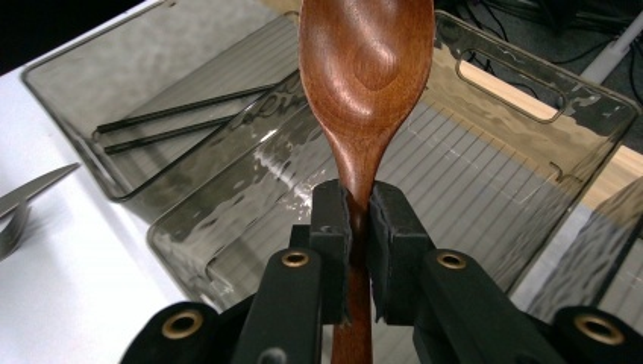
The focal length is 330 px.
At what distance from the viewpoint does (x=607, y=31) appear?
1273 millimetres

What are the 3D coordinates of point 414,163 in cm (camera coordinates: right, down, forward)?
(7.7, -1.6, 27.2)

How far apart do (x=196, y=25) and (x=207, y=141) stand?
177mm

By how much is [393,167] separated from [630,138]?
14.8cm

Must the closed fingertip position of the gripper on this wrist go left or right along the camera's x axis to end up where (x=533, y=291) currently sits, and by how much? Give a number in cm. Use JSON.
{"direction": "right", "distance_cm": 13.2}

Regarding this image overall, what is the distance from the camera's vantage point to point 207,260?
0.244 meters

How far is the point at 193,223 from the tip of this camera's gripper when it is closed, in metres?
0.126

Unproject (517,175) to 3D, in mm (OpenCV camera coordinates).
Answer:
(156, -5, 259)

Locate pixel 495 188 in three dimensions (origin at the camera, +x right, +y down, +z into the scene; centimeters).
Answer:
(13.5, 0.5, 25.5)

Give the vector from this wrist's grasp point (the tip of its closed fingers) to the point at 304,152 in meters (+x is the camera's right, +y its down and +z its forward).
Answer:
(-0.023, -0.031, 0.158)

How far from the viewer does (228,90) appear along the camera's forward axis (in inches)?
12.94

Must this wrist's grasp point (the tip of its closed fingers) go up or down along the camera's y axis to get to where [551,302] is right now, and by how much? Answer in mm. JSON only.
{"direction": "down", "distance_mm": 71}

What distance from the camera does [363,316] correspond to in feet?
0.268

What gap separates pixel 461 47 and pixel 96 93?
0.312 metres

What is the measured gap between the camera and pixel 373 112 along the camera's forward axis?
0.081 meters

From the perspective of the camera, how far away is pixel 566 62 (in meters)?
1.244

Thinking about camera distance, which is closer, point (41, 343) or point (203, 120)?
point (41, 343)

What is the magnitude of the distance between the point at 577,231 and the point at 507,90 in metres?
0.116

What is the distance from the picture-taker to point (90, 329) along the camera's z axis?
0.227 m

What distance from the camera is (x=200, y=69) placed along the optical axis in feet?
1.139

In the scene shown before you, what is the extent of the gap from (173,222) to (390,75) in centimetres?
15.4

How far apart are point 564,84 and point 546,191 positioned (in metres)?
0.080

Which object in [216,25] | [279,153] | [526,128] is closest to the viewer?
[279,153]

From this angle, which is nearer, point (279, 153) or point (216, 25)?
point (279, 153)

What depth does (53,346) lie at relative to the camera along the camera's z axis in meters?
0.224

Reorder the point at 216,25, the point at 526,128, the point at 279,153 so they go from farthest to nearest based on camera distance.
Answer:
the point at 216,25
the point at 526,128
the point at 279,153

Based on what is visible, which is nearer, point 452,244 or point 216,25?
point 452,244
